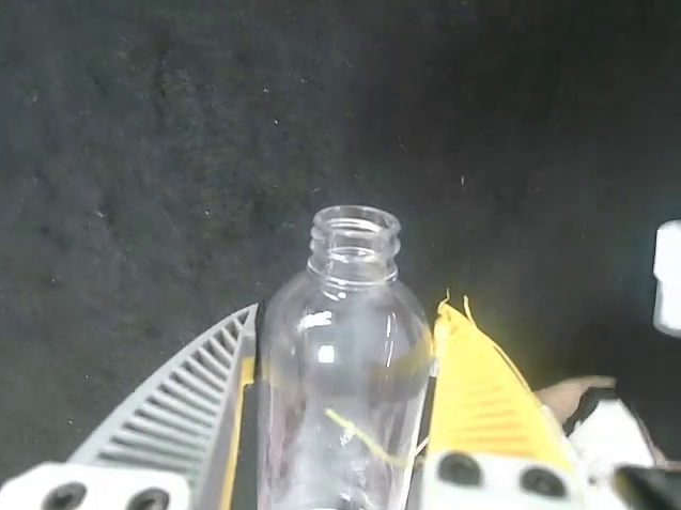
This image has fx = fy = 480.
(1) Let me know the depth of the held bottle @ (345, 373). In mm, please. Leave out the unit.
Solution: 110
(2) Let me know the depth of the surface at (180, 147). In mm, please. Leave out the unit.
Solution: 189
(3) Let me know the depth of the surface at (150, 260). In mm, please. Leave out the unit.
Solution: 208
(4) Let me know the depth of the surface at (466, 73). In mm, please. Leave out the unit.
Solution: 178
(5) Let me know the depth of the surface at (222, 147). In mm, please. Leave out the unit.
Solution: 188
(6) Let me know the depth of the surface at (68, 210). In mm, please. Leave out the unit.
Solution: 199
